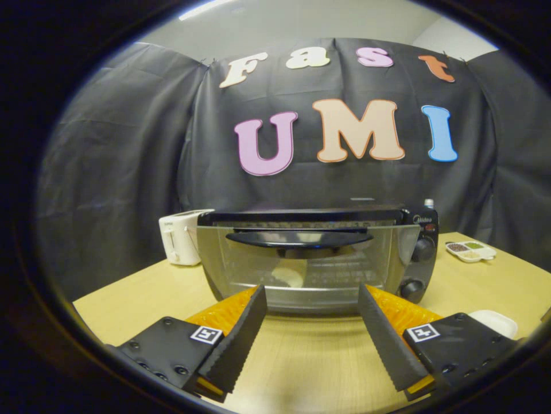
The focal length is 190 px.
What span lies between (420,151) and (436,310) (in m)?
0.663

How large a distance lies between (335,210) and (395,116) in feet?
2.161

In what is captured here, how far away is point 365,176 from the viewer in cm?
63.1

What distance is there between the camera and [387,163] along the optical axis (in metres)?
0.596

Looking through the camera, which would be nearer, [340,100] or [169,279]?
[169,279]

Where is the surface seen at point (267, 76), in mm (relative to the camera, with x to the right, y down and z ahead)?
(-93, -750, 733)

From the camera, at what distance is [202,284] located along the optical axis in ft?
1.322

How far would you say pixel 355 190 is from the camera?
2.139 feet

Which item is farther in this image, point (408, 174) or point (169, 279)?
point (408, 174)

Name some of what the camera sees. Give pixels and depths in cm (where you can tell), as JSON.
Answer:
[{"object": "wide glass door", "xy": [255, 267]}, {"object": "bench", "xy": [312, 356]}, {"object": "oven", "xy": [318, 258]}, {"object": "dark bar handle", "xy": [299, 238]}, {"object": "small white dish", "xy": [470, 251], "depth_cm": 31.4}, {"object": "white toaster", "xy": [180, 238], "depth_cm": 49.1}]

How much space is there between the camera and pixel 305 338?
8.13 inches

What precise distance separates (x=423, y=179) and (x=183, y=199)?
3.683 ft

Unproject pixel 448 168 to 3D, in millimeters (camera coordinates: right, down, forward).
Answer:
(695, -199, 515)

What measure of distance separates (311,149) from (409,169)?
1.299ft

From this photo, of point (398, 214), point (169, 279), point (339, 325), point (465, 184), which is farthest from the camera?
point (465, 184)

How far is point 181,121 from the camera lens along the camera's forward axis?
0.851m

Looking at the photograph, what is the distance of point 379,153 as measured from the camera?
60.0 centimetres

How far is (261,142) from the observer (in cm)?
76.1
